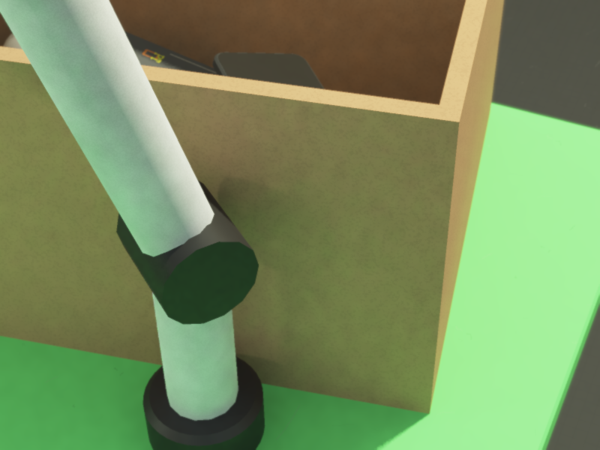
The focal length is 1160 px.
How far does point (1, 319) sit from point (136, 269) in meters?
0.12

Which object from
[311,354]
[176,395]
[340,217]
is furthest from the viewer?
[311,354]

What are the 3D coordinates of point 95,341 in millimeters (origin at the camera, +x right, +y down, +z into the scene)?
(-127, 72, 723)

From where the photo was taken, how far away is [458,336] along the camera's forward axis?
737mm

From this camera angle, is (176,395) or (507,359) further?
(507,359)

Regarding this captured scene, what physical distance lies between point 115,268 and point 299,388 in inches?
5.30

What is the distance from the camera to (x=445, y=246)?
59.8 cm

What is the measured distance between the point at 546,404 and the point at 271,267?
19.2 centimetres

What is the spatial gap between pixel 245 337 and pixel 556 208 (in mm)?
265

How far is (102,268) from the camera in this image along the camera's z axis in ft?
2.21

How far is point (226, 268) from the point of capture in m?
0.56

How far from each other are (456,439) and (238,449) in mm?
128

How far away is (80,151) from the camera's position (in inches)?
24.17

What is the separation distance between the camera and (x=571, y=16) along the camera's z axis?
8.844ft

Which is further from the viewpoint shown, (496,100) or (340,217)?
(496,100)

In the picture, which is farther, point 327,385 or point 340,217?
point 327,385

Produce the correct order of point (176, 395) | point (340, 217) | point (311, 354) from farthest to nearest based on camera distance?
point (311, 354)
point (176, 395)
point (340, 217)

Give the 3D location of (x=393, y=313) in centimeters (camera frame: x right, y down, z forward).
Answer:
(5.1, 4.9, 64.1)

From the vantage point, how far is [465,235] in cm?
80.1

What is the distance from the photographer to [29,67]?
1.912 feet

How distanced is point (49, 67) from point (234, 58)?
0.34 meters

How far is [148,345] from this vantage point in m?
0.71

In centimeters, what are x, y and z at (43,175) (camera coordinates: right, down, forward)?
(-13.9, -2.7, 63.3)
